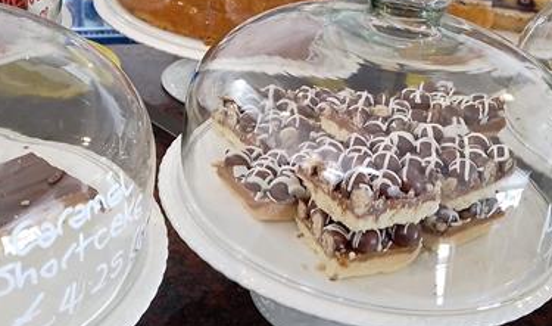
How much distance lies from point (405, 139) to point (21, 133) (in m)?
0.54

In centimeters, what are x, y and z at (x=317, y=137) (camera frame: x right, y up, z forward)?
(6, 4, 123)

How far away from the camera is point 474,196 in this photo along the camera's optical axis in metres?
1.24

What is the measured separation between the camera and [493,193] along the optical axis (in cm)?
126

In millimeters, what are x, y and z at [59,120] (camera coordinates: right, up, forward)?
(-282, 56, 1097)

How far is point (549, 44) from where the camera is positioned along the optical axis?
1.69 metres

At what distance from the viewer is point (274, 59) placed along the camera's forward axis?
4.35 ft

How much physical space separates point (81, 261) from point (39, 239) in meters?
0.06

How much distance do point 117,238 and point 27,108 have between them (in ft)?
0.66

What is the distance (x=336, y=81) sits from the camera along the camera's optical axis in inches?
50.6

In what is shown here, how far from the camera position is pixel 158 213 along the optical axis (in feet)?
3.84

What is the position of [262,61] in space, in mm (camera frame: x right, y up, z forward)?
(-21, 162, 1330)

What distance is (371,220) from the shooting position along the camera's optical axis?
3.76ft

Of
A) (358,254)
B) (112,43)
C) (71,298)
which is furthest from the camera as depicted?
(112,43)

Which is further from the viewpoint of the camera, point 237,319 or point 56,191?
point 237,319

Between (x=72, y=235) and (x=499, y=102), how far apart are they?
2.23 feet

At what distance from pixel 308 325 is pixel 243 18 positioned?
81 cm

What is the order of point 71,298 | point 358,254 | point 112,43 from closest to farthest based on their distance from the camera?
point 71,298 → point 358,254 → point 112,43

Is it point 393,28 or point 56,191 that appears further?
point 393,28

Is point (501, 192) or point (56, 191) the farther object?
point (501, 192)

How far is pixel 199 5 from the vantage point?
5.85 feet

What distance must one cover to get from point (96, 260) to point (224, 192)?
0.30 m

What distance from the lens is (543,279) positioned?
1199 mm
